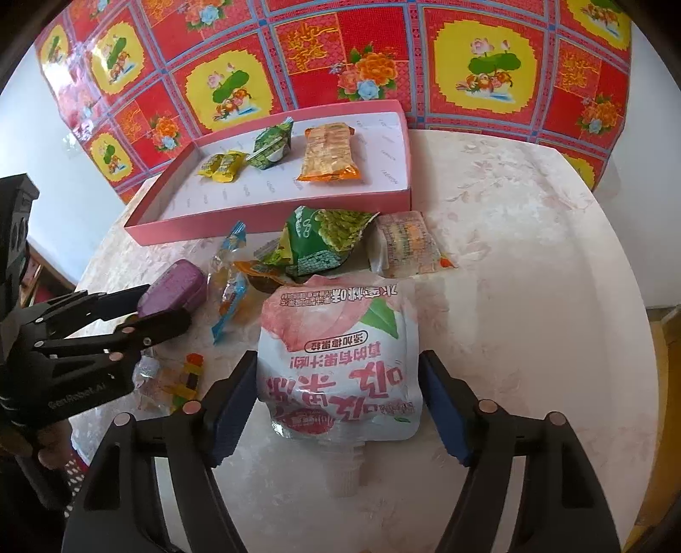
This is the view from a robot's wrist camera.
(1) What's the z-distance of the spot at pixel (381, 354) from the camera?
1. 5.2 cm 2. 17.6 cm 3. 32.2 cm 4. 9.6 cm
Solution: 4. 9.6 cm
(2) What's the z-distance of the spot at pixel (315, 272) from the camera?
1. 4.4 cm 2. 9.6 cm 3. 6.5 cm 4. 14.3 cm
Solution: 4. 14.3 cm
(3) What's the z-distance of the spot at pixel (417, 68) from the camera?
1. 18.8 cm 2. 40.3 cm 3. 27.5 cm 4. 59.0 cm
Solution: 1. 18.8 cm
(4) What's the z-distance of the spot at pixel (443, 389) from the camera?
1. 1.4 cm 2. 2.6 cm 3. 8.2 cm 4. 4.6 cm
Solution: 3. 8.2 cm
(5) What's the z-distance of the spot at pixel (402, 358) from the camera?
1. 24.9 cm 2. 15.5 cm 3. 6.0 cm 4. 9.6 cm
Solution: 4. 9.6 cm
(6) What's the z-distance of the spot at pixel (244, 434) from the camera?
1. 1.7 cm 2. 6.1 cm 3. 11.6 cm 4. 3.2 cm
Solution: 3. 11.6 cm
